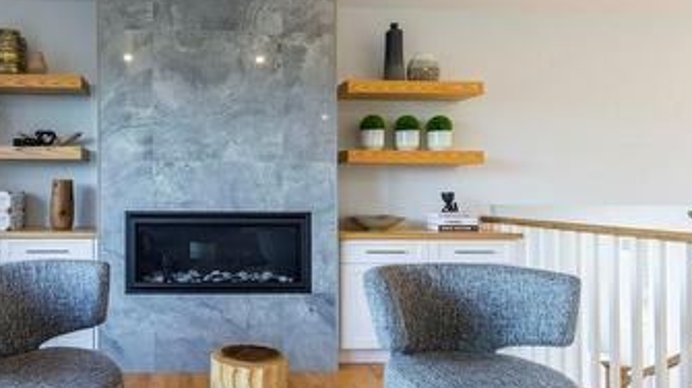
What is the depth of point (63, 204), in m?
3.998
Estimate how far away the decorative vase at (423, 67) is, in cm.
427.3
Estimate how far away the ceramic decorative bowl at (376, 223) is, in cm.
417.8
